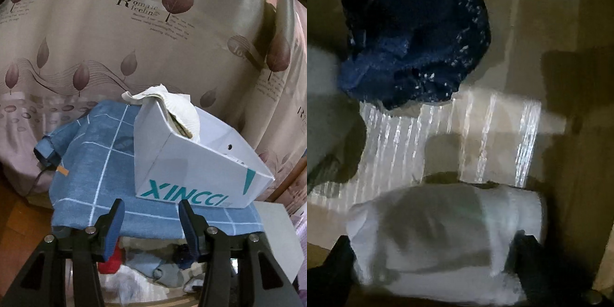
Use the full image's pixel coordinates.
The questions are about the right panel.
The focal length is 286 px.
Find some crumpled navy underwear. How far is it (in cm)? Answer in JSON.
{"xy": [415, 28], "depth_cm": 9.7}
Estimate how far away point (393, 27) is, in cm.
9.6
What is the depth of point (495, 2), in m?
0.137
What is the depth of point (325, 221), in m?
0.150
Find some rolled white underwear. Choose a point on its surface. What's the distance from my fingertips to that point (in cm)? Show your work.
Where the fingertips would meet: at (438, 246), depth ≈ 12.9 cm
Rolled white underwear: at (447, 241), depth ≈ 10.4 cm
Forward = object depth - fingertip depth = 10.4 - 12.9 = -2.5 cm
Right of the fingertips ≈ 0.3 cm
Down from the fingertips ≈ -0.9 cm
Distance = sqrt(forward^2 + right^2 + down^2) = sqrt((-2.5)^2 + 0.3^2 + (-0.9)^2) = 2.7 cm
